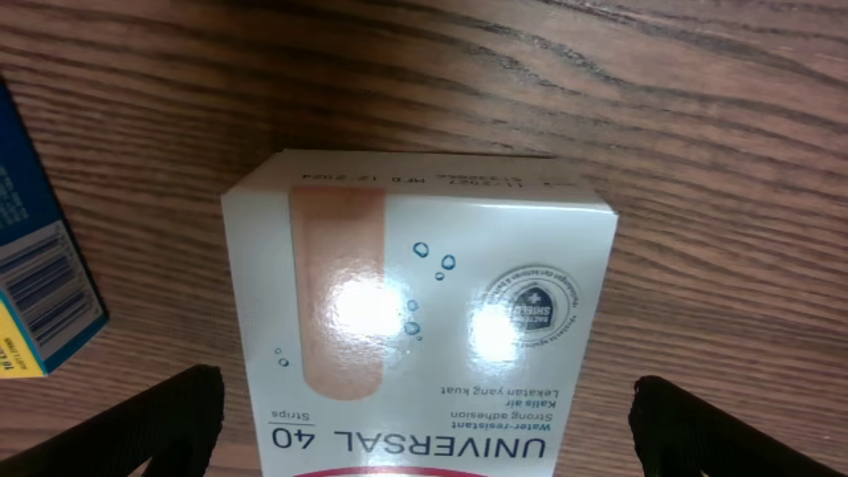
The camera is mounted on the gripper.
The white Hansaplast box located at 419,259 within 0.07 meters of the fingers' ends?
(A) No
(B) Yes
B
